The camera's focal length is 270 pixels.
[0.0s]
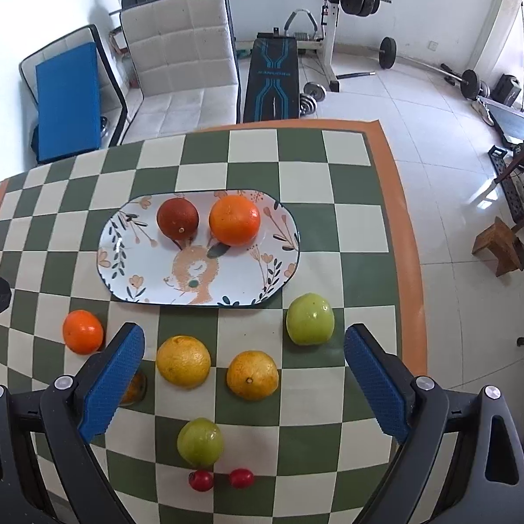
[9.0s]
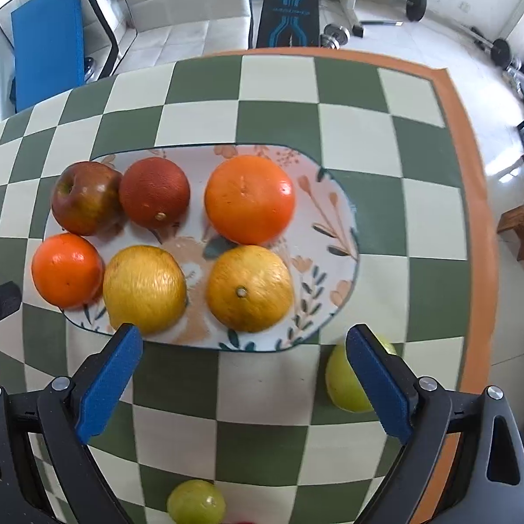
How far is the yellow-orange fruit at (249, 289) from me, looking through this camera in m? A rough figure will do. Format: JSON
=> {"answer_m": 0.15}
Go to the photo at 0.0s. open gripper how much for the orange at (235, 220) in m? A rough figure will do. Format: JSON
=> {"answer_m": 0.06}
